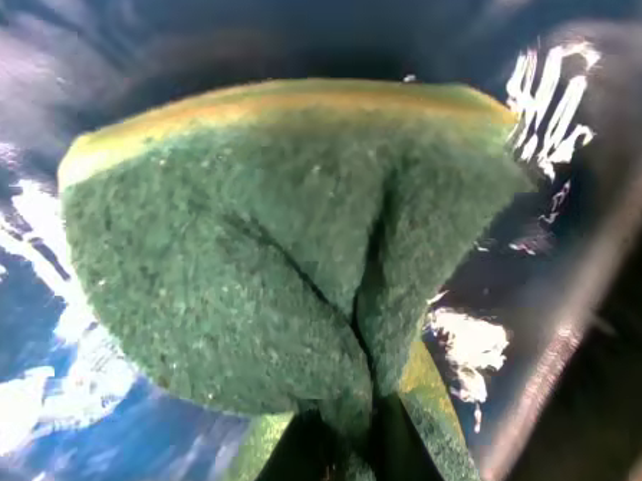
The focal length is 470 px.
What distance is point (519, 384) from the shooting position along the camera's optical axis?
0.499ft

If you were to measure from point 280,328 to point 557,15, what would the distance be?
0.088m

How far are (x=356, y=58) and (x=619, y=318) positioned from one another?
0.394 feet

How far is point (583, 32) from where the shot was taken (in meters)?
0.100

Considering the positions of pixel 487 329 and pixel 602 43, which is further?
pixel 487 329

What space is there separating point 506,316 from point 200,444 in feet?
0.325

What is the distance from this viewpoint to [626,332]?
0.148 meters

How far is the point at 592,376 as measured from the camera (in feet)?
0.510

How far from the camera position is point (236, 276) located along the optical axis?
87 millimetres

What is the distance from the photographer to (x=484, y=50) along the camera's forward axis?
0.099 m

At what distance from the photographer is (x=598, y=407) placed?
0.164 m

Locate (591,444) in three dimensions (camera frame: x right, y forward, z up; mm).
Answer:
(106, 173, -80)

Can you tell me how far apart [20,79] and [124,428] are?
0.309 ft

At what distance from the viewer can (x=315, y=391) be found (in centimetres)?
8.5

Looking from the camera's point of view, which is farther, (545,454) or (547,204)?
(545,454)

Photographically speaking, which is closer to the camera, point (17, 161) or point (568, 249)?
point (17, 161)

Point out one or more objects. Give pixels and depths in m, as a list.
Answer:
- sponge [266, 244]: 0.087 m

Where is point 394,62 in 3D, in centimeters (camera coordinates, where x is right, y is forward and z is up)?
(1.6, 9.7, 3.7)
